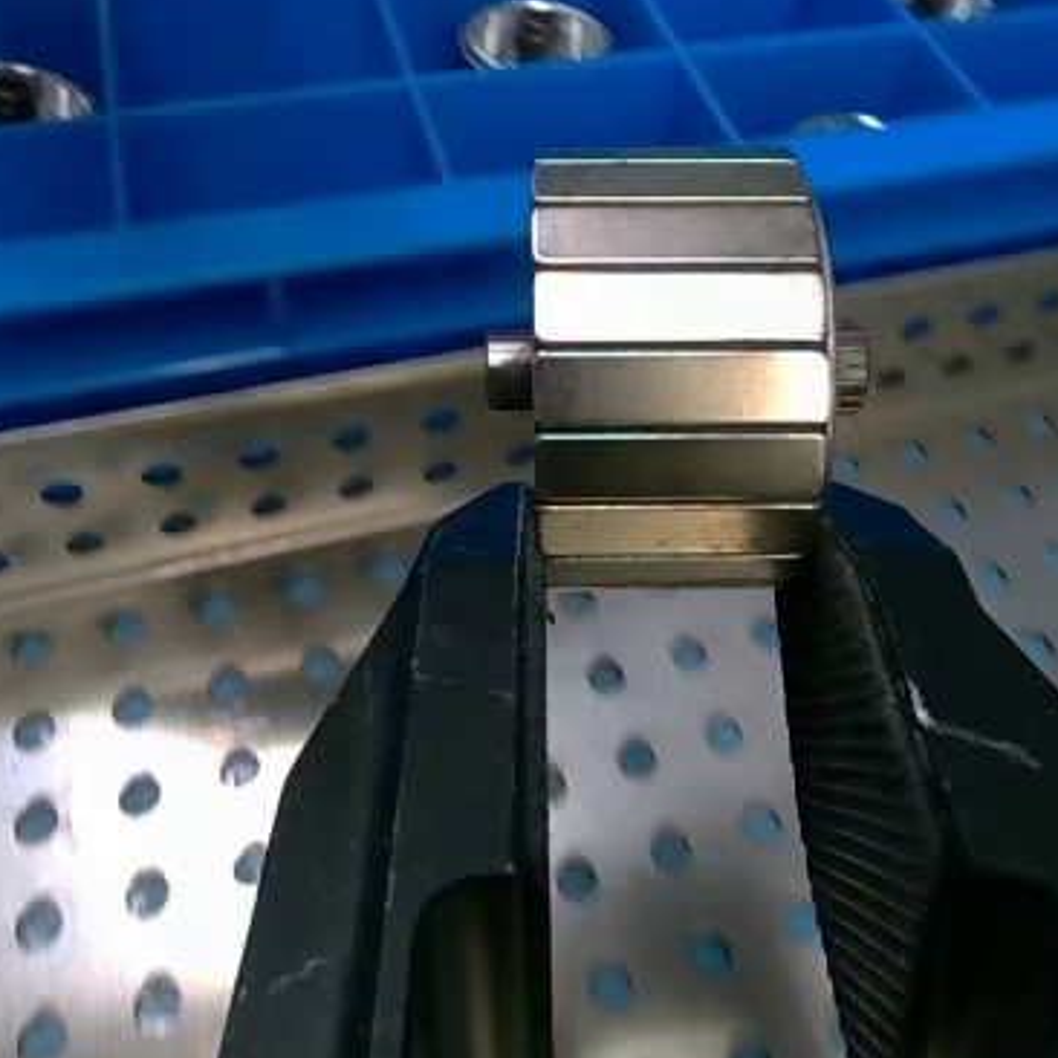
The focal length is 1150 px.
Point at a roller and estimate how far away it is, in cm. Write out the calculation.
Pixel: (672, 365)
Opposite edges: (677, 154), (677, 582)
Size in pixels = 582 - 154 = 428 px
True size ≈ 3.6 cm
Distance = focal length × true size / size in pixels = 1150 × 3.6 / 428 = 9.7 cm
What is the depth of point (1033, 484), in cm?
21.6
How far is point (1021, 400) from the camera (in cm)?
22.9
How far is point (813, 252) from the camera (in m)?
0.09
